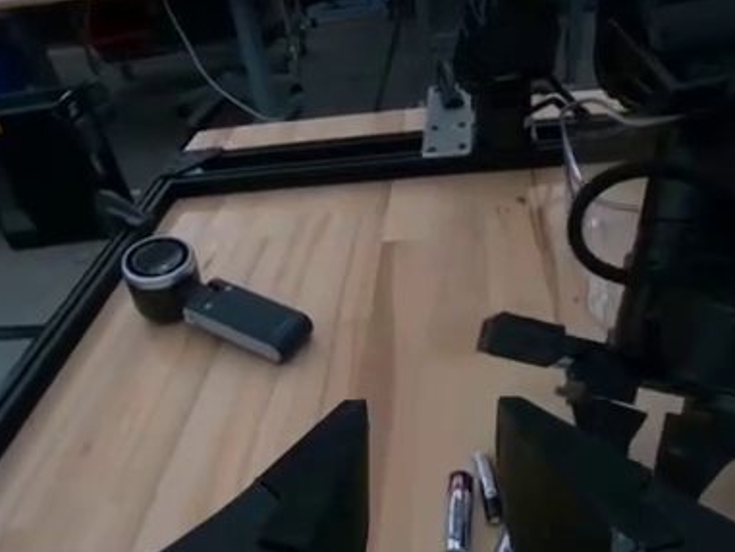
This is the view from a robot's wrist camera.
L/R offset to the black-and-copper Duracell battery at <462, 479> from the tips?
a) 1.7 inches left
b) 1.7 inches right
b
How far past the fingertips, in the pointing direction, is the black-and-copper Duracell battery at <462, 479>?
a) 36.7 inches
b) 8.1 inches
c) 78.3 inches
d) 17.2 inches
b
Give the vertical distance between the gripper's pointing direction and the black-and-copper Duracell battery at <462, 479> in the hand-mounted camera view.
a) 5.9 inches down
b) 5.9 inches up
a
